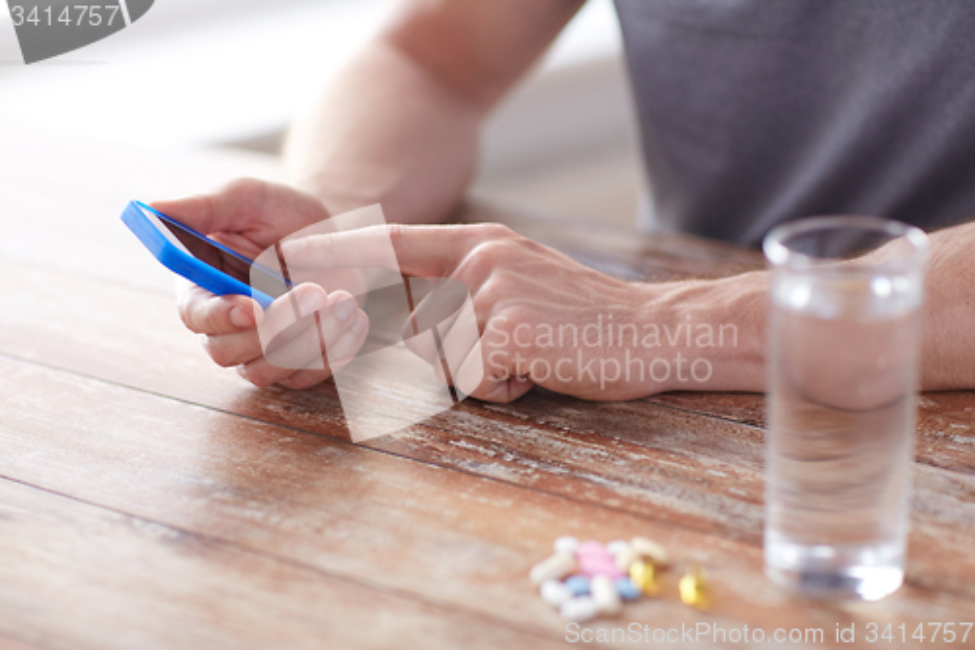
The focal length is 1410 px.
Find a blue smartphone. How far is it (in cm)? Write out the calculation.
Position in the image: (203, 256)
Endpoints: (123, 215), (281, 295)
Size in pixels = sqrt((281 - 123)^2 + (295 - 215)^2) = 177 px
True size: about 8.2 cm
Distance from the camera = focal length * true size / size in pixels = 1410 * 8.2 / 177 = 65.3 cm
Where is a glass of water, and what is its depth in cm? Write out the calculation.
Position in the image: (843, 405)
Endpoints: (835, 596), (851, 217)
Size in pixels = sqrt((851 - 835)^2 + (596 - 217)^2) = 379 px
True size: about 13.6 cm
Distance from the camera = focal length * true size / size in pixels = 1410 * 13.6 / 379 = 50.6 cm
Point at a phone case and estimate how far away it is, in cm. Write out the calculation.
Position in the image: (186, 258)
Endpoints: (123, 215), (266, 307)
Size in pixels = sqrt((266 - 123)^2 + (307 - 215)^2) = 170 px
True size: about 7.6 cm
Distance from the camera = focal length * true size / size in pixels = 1410 * 7.6 / 170 = 63.0 cm
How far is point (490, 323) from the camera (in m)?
0.661
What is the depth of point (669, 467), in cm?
60.5
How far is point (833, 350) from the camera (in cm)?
49.7
